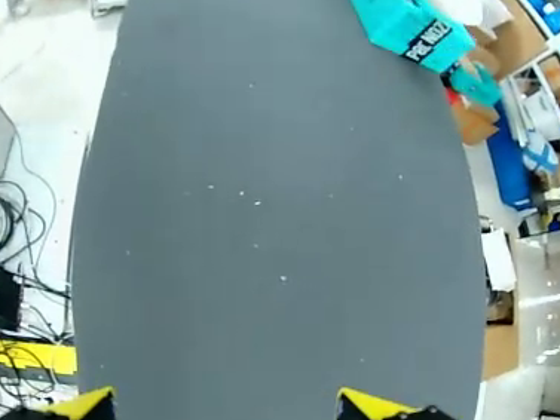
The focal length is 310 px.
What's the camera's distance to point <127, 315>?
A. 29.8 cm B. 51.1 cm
A. 29.8 cm
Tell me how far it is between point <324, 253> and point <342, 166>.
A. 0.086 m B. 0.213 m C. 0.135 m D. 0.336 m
C. 0.135 m
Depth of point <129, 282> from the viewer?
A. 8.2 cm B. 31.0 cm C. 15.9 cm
B. 31.0 cm
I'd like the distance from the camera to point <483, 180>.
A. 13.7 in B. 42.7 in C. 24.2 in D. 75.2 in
D. 75.2 in
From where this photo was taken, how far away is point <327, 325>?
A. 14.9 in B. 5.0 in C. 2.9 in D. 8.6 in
A. 14.9 in
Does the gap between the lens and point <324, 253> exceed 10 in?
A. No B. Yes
B. Yes
